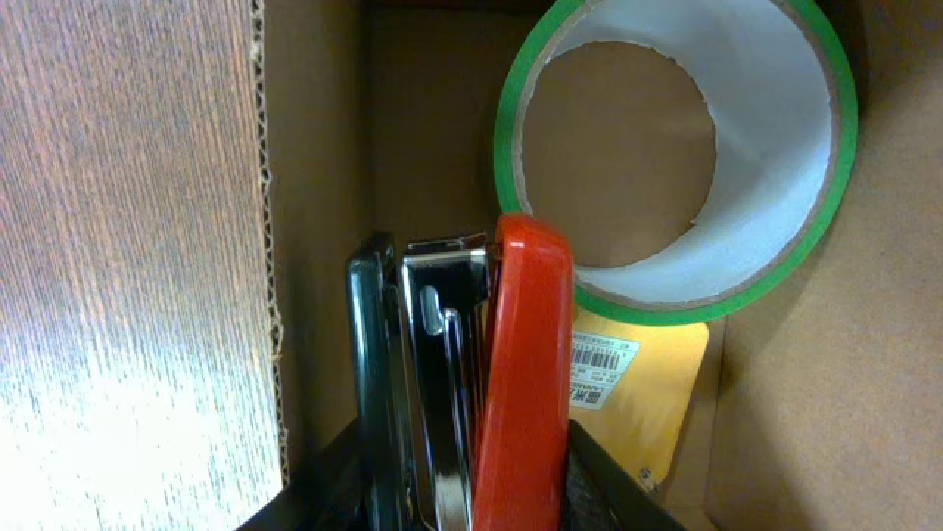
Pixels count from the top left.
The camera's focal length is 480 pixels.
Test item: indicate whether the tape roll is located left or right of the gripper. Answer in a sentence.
Relative to my fingers, the tape roll is on my right.
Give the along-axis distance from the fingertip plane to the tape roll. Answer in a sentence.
Moving straight along its axis, the tool tip reaches the level of the tape roll after 0.067 m.
